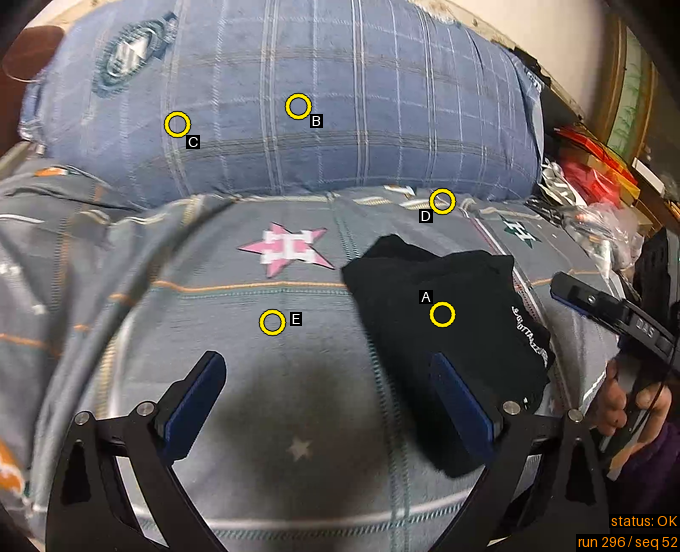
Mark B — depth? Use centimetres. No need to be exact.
Estimated at 34 cm.
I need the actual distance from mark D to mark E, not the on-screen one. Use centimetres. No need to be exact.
Somewhere around 40 cm.
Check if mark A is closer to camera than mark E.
yes
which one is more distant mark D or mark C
It would be mark D.
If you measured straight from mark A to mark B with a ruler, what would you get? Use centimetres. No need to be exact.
Estimated: 36 cm.
